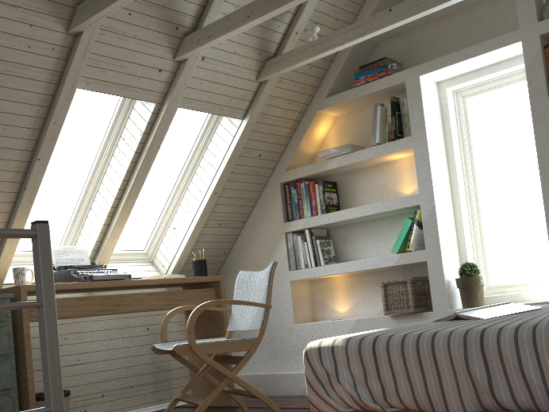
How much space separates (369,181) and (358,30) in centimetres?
110

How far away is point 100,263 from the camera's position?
164 inches

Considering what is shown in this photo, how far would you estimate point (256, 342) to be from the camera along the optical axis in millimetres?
3237

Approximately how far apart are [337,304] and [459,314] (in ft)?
8.21

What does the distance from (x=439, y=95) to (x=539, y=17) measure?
739 mm

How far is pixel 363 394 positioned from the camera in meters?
1.87

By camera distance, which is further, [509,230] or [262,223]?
[262,223]

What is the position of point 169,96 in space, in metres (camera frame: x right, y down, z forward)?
(-0.55, -0.57, 3.74)

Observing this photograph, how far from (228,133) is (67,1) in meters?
1.40

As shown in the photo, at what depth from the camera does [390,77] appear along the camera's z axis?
4097mm

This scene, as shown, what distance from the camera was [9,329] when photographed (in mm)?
3263

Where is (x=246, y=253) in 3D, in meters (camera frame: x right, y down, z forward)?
(-0.19, 0.33, 4.84)

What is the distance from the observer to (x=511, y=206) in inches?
155

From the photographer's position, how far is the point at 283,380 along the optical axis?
4.46 m

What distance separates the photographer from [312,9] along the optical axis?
3.97m

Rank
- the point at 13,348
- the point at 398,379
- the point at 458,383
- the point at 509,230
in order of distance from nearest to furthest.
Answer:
the point at 458,383 < the point at 398,379 < the point at 13,348 < the point at 509,230

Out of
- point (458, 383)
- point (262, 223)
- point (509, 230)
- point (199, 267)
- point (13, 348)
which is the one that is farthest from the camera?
point (262, 223)

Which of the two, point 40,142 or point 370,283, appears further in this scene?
point 370,283

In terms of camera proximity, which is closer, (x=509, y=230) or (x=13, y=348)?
(x=13, y=348)

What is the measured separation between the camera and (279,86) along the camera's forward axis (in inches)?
167

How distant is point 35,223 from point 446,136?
2.87 metres

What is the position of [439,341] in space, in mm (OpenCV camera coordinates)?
(419, 343, 1730)

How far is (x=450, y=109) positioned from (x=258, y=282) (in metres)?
1.55
